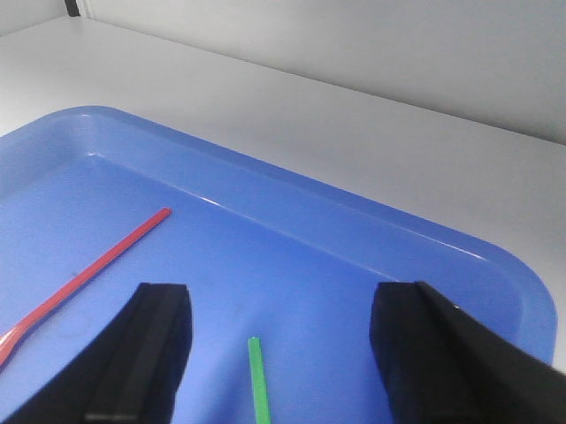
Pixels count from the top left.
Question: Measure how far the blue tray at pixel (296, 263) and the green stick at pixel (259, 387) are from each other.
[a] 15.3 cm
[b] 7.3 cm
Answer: [b]

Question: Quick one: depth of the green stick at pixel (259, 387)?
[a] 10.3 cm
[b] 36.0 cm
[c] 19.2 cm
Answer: [c]

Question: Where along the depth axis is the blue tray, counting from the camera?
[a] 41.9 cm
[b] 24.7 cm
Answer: [b]

